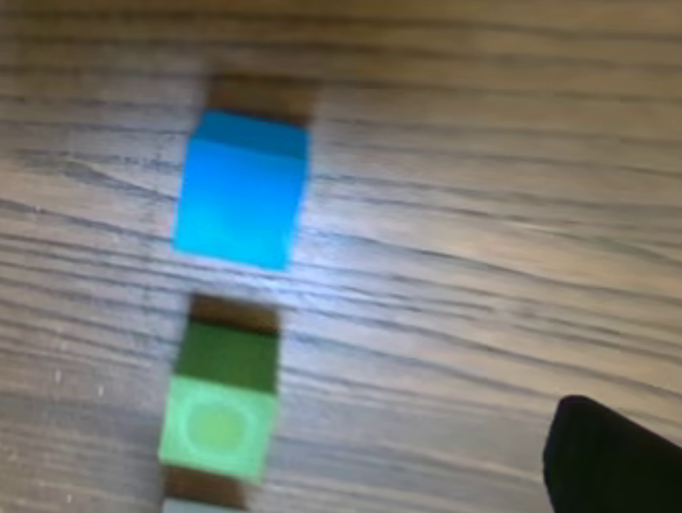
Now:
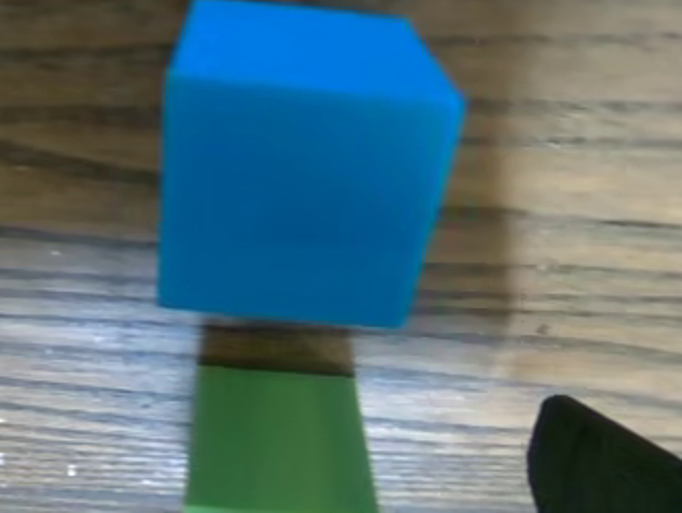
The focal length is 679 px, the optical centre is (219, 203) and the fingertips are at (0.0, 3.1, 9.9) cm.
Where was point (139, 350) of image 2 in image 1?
[153, 307]
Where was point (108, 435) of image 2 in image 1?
[127, 363]
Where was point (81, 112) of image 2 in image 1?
[142, 161]
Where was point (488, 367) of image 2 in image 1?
[359, 339]
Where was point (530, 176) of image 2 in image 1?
[374, 220]
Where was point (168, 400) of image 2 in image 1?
[167, 344]
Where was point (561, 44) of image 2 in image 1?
[386, 151]
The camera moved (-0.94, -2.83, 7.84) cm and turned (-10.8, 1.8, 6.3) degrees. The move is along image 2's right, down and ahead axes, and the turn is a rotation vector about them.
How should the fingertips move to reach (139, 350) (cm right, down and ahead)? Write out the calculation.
In image 1: (153, 307)
Lens distortion: small
With the camera's turn undone = (153, 307) rotated by (10.8, -1.8, -6.3) degrees = (137, 186)
Shift in y = 186 - 350 = -164 px
Pixels from centre = 186 - 203 = -17 px
Depth = (focal length * move down - pixels from centre * move ahead) / shift = (679 * (-2.83) - (-17) * 7.84) / (-164) = (-1921.57 - (-133.28)) / (-164) = -1788.29 / (-164) = 10.9 cm
Right of the camera = (x - centre x) * depth / focal length = (139 - 219) * 10.9 / 679 = -1.3 cm
Down from the camera = (y - centre y) * depth / focal length = (350 - 203) * 10.9 / 679 = 2.4 cm
From the fingertips = (right, down, depth) - fingertips = (-1.3, 2.4, 10.9) - (0.0, 3.1, 9.9) = (-1.3, -0.7, 1.0) cm
Is that point where the fingertips would close? maybe
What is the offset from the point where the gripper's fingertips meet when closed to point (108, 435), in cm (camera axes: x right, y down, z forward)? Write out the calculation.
In image 1: (127, 363)
Lens distortion: small
With the camera's turn undone = (127, 363) rotated by (10.8, -1.8, -6.3) degrees = (119, 243)
Shift in y = 243 - 435 = -192 px
Pixels from centre = 243 - 203 = 40 px
Depth = (focal length * move down - pixels from centre * move ahead) / shift = (679 * (-2.83) - 40 * 7.84) / (-192) = (-1921.57 - 313.6) / (-192) = -2235.17 / (-192) = 11.6 cm
Right of the camera = (x - centre x) * depth / focal length = (108 - 219) * 11.6 / 679 = -1.9 cm
Down from the camera = (y - centre y) * depth / focal length = (435 - 203) * 11.6 / 679 = 4.0 cm
From the fingertips = (right, down, depth) - fingertips = (-1.9, 4.0, 11.6) - (0.0, 3.1, 9.9) = (-1.9, 0.9, 1.7) cm
Is that point where the fingertips would close? maybe
